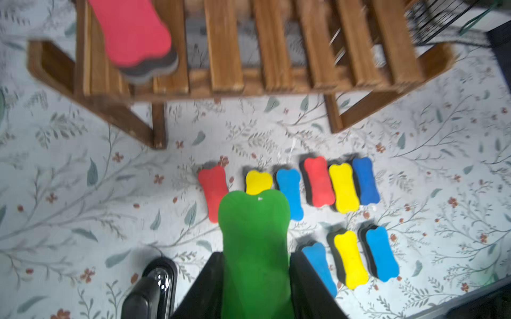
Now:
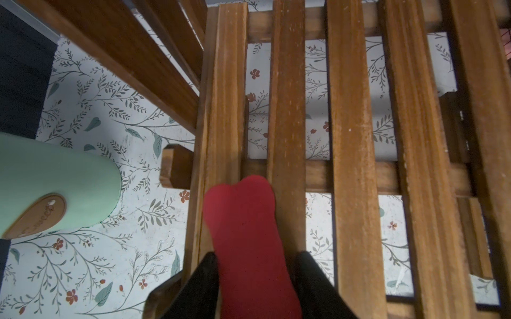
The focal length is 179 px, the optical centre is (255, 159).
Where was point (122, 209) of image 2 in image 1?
[8, 127]
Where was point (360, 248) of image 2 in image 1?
[222, 29]
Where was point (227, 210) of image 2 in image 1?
out of view
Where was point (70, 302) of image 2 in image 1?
out of view
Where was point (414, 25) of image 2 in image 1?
out of view
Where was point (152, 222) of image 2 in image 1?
[56, 136]
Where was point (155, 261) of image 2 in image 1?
[65, 173]
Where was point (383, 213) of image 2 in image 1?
[279, 103]
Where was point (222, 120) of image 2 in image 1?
out of view
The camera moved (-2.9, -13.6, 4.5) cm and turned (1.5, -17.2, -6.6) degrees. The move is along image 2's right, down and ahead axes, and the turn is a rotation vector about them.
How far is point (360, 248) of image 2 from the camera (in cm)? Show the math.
Match in image 1: (222, 29)
Lens distortion: small, but non-square pixels can throw off triangulation
Depth ≈ 9.7 cm
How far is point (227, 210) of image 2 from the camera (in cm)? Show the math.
Match in image 1: out of view, so can't triangulate
Depth ≈ 9.5 cm
